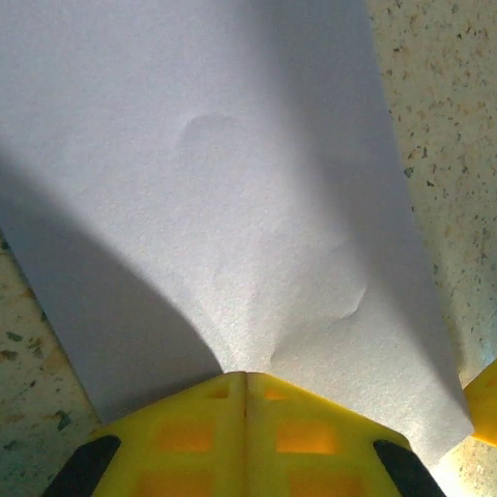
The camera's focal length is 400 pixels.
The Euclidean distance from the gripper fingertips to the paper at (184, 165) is five centimetres.
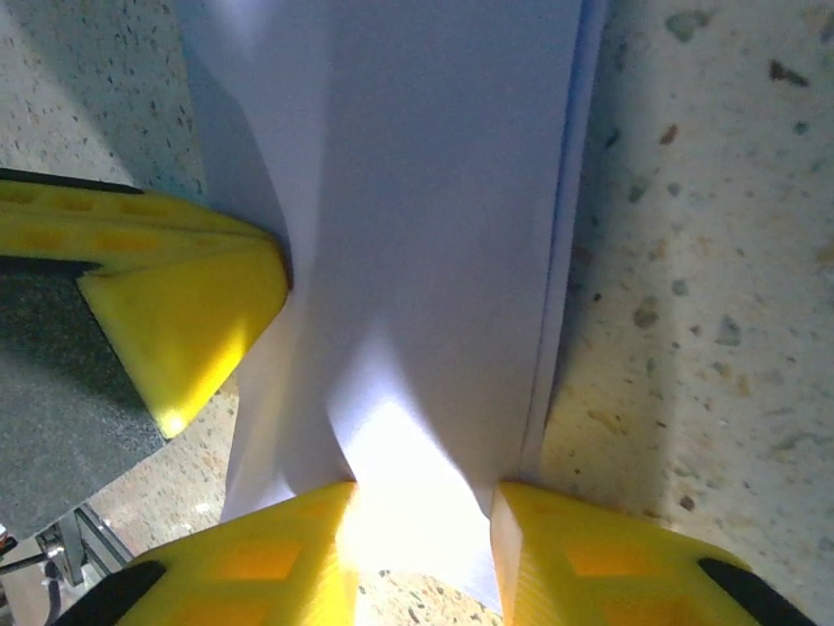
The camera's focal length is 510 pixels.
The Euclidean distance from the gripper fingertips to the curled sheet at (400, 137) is seven centimetres.
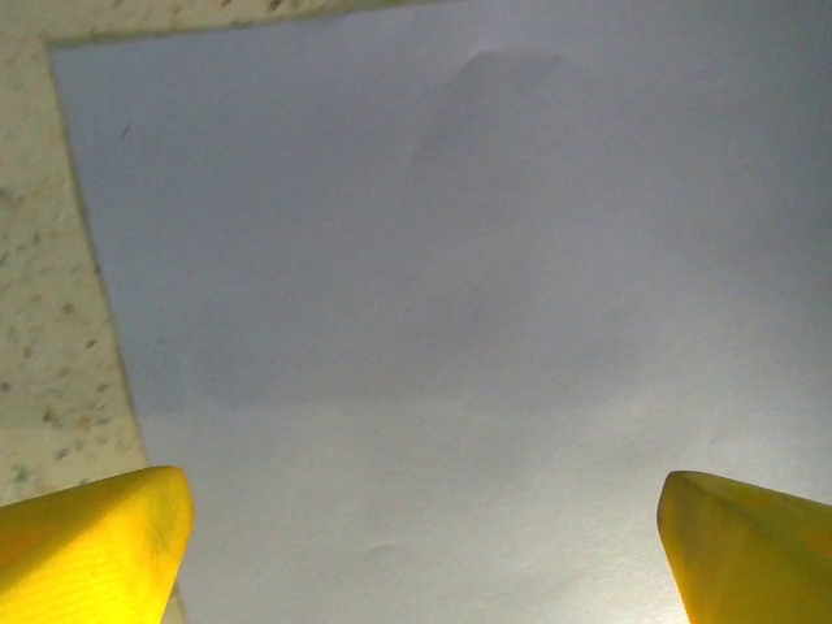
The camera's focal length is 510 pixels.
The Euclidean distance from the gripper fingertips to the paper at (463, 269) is five centimetres.
